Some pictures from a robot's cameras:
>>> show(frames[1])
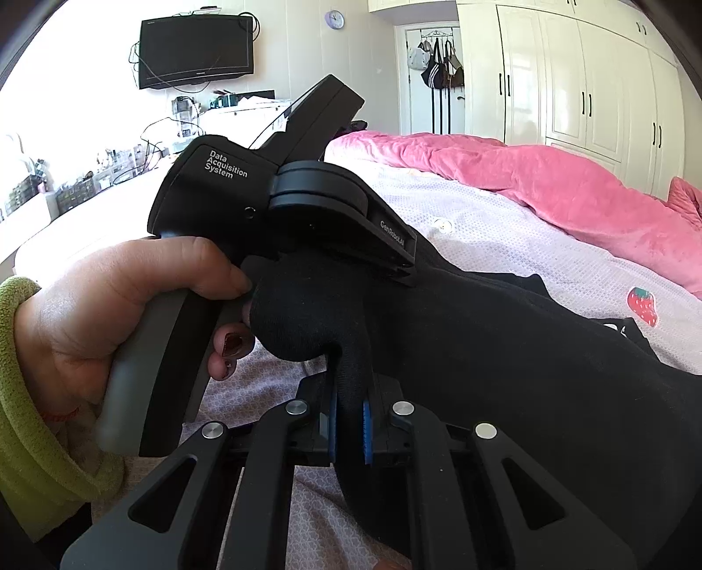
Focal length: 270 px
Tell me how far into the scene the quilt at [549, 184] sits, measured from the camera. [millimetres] about 382 mm
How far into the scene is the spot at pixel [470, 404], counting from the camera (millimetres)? about 122 mm
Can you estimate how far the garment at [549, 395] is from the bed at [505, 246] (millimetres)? about 234 mm
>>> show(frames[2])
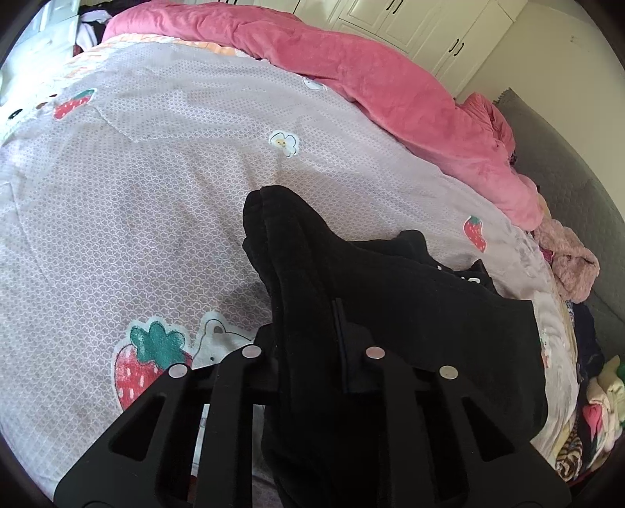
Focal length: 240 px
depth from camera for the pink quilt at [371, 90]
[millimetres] about 358 mm
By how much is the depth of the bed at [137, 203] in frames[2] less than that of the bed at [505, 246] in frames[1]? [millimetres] 175 mm
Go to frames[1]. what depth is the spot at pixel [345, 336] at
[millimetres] about 103 mm
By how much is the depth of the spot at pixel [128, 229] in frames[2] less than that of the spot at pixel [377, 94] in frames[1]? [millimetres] 2303 mm
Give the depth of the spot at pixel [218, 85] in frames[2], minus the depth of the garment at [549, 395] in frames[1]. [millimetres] 113 mm
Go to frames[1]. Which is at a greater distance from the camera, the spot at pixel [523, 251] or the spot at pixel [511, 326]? the spot at pixel [523, 251]
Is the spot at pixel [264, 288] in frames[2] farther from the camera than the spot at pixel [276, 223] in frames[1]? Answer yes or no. yes
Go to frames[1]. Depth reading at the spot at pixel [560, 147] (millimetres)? about 1577 mm
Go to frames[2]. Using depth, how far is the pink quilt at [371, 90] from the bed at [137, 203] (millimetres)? about 411 mm
